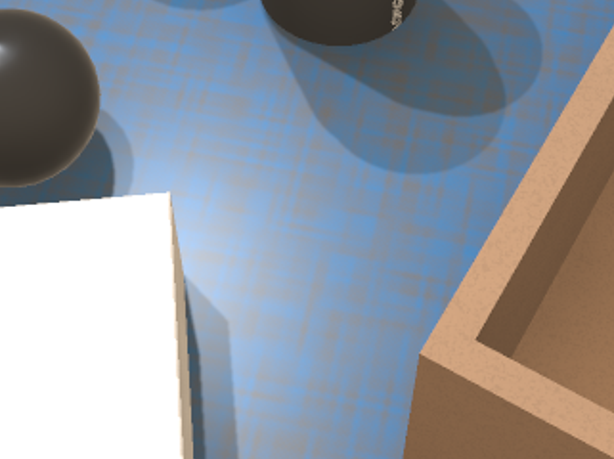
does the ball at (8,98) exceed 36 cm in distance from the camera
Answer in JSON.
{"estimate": true}
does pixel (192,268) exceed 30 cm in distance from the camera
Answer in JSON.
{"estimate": true}
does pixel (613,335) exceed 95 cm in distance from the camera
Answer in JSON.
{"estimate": false}
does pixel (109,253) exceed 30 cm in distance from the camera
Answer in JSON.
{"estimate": true}
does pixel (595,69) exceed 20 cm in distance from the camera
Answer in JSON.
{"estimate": true}
